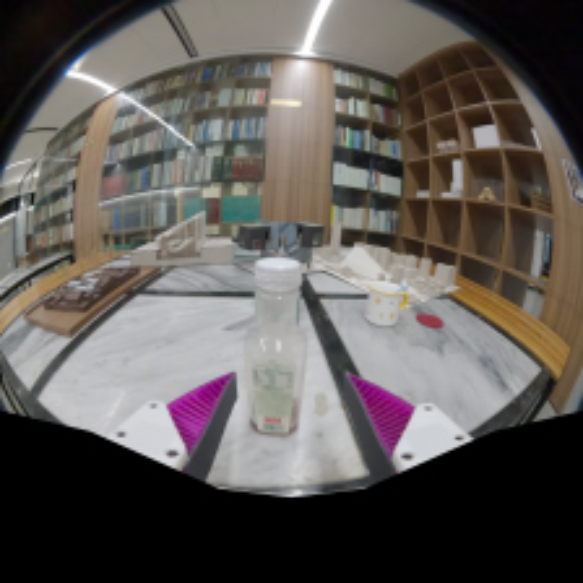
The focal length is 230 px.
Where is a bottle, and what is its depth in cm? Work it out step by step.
Location: (277, 344)
Opposite edges: (245, 346), (305, 346)
Size in the image = 305 - 245 = 60 px
Physical size ≈ 5.6 cm
Depth = focal length * physical size / size in the image = 230 * 5.6 / 60 = 21.5 cm
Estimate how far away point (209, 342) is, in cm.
42.9
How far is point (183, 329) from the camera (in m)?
0.466
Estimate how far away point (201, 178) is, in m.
2.182
